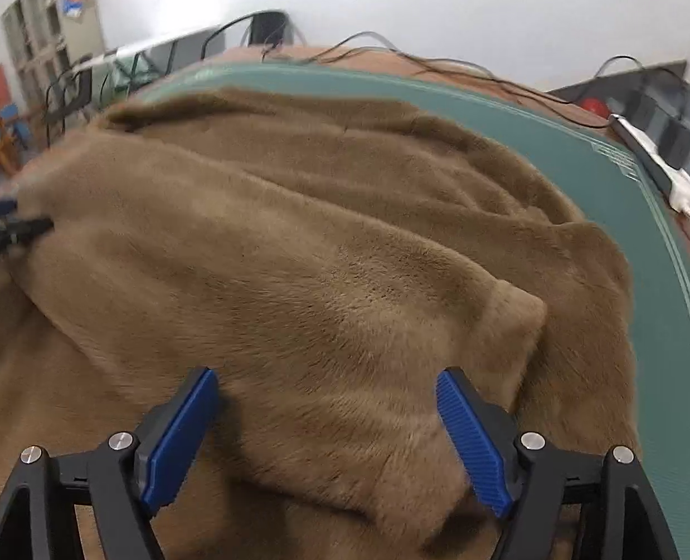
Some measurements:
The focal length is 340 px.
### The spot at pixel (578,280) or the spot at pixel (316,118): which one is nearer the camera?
The spot at pixel (578,280).

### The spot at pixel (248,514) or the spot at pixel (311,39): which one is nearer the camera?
The spot at pixel (248,514).

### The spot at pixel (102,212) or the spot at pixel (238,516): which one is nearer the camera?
The spot at pixel (238,516).

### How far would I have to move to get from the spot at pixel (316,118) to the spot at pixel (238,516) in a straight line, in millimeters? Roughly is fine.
It's about 315 mm.

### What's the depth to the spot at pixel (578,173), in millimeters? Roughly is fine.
I'd estimate 303 mm.

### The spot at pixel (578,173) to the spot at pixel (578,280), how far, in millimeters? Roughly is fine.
227 mm

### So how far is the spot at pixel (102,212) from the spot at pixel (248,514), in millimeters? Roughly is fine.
Best guess: 191 mm.

